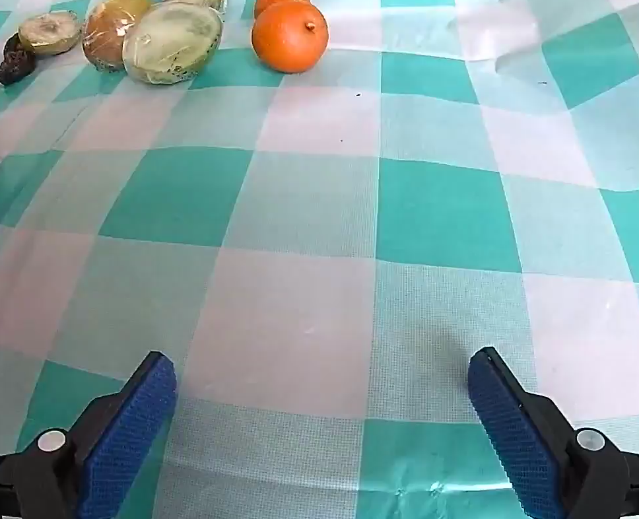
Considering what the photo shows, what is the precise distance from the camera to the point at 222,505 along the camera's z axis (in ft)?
0.32

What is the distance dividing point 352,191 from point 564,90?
14.9 cm

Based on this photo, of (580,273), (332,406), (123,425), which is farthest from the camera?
(580,273)

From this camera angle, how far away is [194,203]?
0.537 ft

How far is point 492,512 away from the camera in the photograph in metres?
0.09

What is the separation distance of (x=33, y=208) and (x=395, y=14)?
0.887ft

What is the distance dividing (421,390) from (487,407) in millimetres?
23

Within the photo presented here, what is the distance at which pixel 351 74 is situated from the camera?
223mm

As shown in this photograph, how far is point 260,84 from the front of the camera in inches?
8.58

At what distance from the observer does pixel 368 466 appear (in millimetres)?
103

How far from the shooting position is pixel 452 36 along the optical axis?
9.63 inches

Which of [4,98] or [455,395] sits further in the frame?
[4,98]

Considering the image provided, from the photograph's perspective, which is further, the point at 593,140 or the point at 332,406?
the point at 593,140

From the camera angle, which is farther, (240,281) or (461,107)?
(461,107)

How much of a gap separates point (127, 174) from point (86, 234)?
0.04m

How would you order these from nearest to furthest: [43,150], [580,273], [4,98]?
[580,273]
[43,150]
[4,98]

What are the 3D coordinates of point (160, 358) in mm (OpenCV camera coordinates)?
(-45, 28, 105)

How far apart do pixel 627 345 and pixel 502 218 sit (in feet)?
0.24

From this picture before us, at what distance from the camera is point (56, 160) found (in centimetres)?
18.8

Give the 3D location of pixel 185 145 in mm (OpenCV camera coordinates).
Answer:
(-66, -56, 188)

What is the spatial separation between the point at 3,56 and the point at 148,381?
1.349ft

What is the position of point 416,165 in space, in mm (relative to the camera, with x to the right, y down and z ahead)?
(43, -42, 175)

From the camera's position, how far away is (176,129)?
7.69 inches
